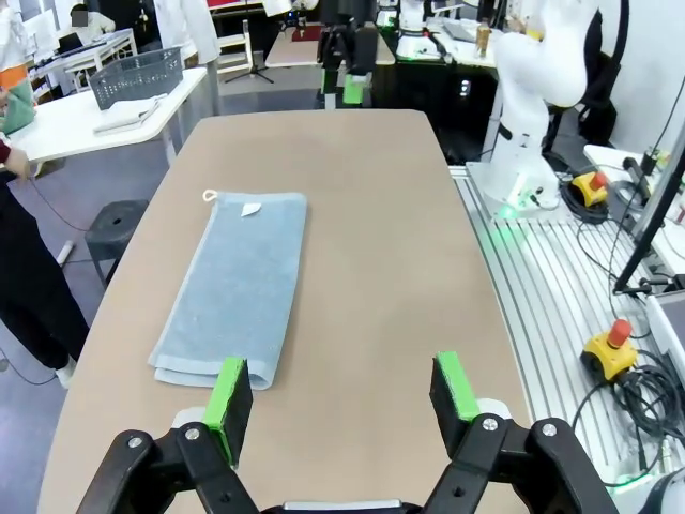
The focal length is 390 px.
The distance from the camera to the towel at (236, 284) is 55 cm.
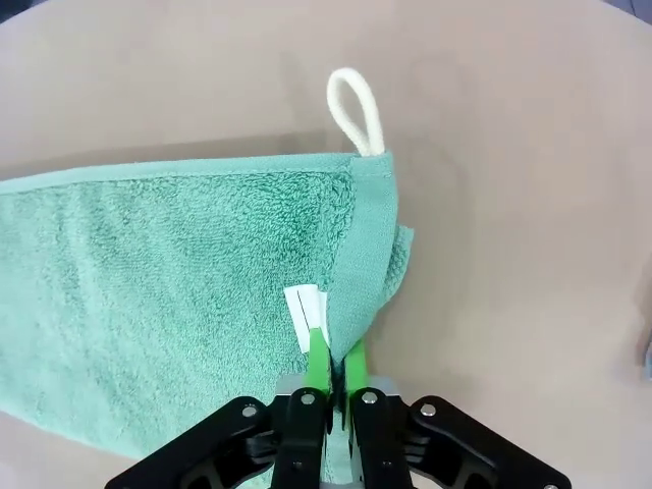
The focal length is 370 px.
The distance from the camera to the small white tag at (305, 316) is 14 cm.
